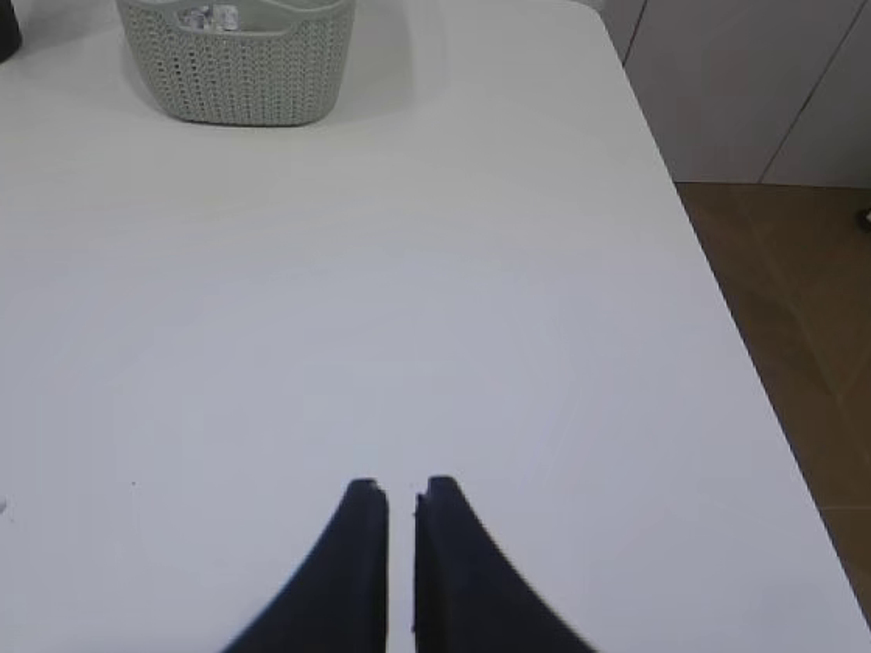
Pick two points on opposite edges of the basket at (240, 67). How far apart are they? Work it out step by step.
Actual span ≈ 13.4 cm
Edges: (136, 62), (344, 62)
Span in pixels = 344 − 136 = 208 px
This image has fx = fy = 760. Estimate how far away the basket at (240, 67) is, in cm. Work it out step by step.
Distance = focal length × actual span ÷ span in pixels = 760 × 13.4 ÷ 208 = 49.0 cm
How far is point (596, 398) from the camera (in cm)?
41.5
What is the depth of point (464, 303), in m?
0.449
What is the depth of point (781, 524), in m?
0.378
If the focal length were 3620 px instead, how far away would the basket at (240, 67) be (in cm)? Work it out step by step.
Distance = focal length × actual span ÷ span in pixels = 3620 × 13.4 ÷ 208 = 233.2 cm
